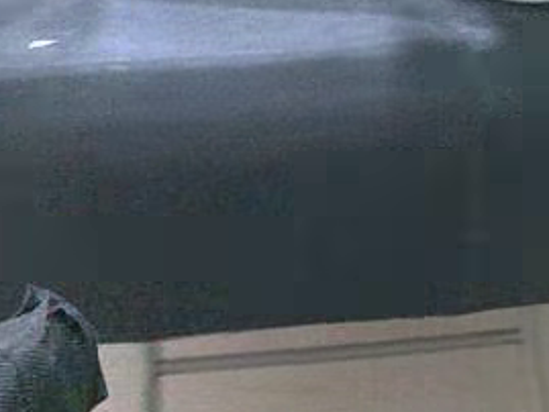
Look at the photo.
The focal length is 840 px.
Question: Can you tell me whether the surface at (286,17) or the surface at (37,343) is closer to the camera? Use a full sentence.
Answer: Of the surface at (37,343) and the surface at (286,17), the one nearer the lens is the surface at (37,343).

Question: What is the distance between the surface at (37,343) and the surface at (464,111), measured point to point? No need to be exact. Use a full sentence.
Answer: The estimated distance from the surface at (464,111) to the surface at (37,343) is 7 in.

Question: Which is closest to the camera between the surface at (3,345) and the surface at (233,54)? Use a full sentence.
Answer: Between the surface at (233,54) and the surface at (3,345), the nearer to the camera turns out to be the surface at (3,345).

